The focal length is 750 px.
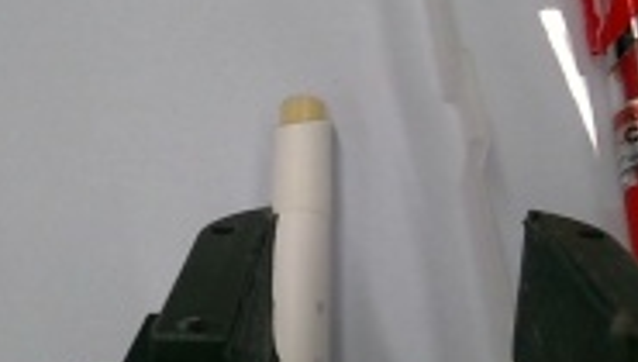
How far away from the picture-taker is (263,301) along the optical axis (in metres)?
0.09

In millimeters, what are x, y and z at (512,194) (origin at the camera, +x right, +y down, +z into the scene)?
(43, 3, 167)

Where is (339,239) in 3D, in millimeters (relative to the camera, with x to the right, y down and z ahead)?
(5, 13, 164)

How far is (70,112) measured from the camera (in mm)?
180

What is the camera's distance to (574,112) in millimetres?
175

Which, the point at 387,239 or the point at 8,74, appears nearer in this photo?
the point at 387,239

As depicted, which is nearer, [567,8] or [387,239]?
[387,239]

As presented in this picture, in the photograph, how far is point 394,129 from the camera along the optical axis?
0.574 ft

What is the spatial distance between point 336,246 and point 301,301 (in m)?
0.02

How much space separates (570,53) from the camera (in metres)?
0.18

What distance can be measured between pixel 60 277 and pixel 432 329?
3.18 inches

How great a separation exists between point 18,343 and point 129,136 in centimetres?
5.2

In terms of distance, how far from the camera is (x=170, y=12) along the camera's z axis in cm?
19.2

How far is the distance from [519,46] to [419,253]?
6.0 cm

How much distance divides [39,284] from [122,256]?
19mm

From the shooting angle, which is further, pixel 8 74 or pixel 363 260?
pixel 8 74

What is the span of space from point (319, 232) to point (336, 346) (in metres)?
0.02

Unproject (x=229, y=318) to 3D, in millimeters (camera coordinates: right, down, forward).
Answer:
(-9, 14, 74)

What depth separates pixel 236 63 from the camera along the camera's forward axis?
18.4 centimetres

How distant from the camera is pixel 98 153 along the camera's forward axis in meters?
0.17

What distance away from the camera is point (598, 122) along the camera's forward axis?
6.84 inches
